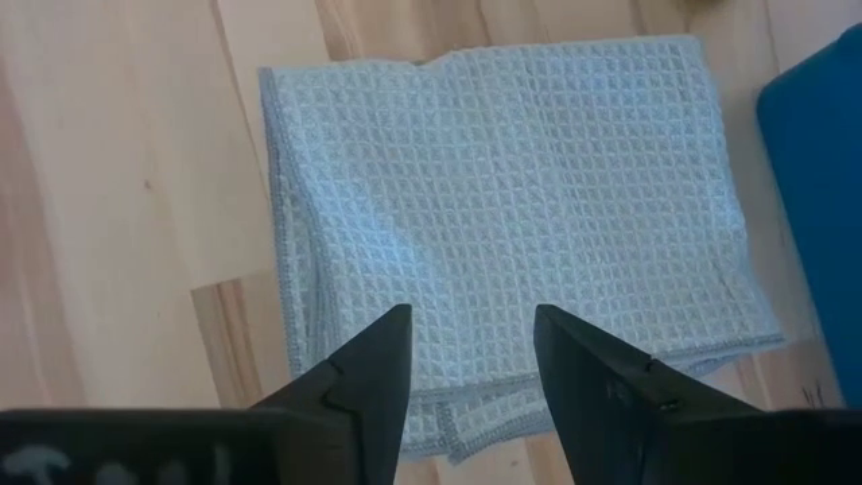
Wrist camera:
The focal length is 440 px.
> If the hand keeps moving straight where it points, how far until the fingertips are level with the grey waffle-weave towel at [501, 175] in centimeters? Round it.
11 cm
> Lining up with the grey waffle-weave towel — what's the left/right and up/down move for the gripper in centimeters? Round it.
2 cm to the right; 1 cm up
